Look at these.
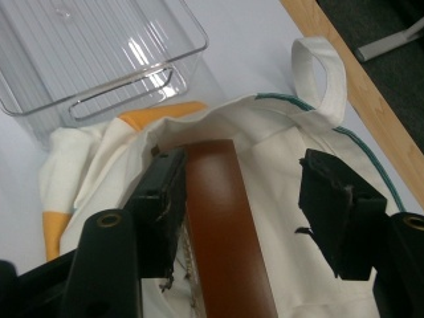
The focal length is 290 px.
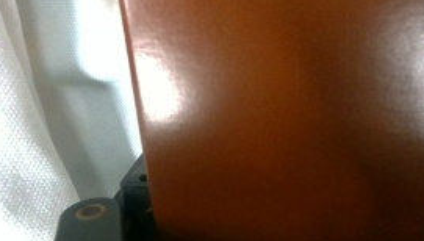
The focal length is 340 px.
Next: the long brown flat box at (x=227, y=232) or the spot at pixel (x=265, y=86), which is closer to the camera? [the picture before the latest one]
Closer: the long brown flat box at (x=227, y=232)

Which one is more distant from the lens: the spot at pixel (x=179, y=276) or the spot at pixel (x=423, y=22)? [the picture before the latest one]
The spot at pixel (x=423, y=22).

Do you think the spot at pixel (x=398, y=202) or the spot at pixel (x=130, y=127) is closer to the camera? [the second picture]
That would be the spot at pixel (x=398, y=202).

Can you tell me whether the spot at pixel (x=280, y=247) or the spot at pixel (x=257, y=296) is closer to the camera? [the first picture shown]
The spot at pixel (x=257, y=296) is closer.

